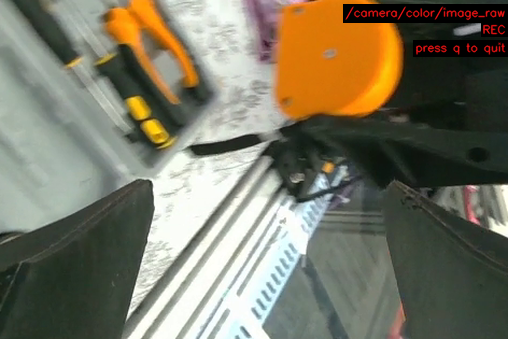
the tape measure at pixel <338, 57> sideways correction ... 3 cm right
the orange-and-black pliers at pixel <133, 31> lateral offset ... 11 cm left
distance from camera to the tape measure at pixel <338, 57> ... 19 cm
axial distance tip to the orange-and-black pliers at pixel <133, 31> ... 19 cm
